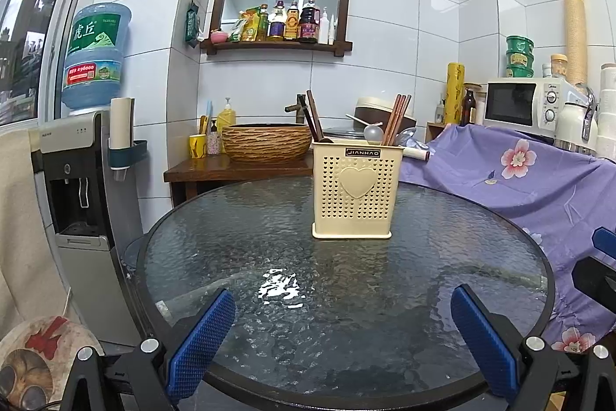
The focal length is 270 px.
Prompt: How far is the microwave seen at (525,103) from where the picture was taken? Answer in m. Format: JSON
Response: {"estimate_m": 0.875}

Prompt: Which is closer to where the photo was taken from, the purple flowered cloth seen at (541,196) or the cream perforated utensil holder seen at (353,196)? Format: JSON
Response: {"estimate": "cream perforated utensil holder"}

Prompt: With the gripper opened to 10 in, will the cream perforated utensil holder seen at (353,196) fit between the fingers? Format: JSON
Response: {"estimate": true}

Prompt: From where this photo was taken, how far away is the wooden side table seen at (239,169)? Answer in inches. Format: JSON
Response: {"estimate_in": 35.9}

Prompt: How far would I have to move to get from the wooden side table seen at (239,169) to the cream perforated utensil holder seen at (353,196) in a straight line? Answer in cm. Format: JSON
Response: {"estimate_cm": 63.6}

